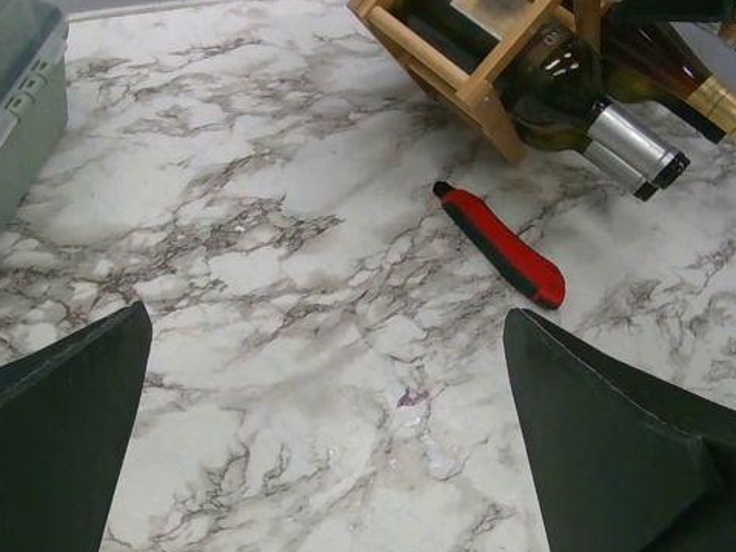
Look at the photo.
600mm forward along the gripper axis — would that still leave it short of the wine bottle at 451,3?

No.

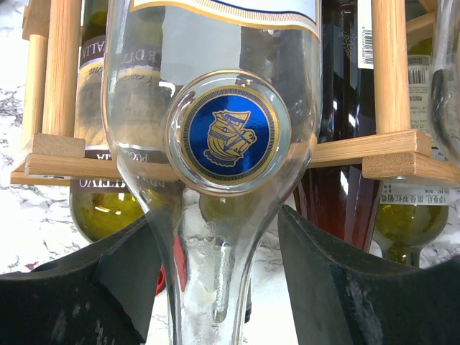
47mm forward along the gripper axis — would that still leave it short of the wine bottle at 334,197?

No.

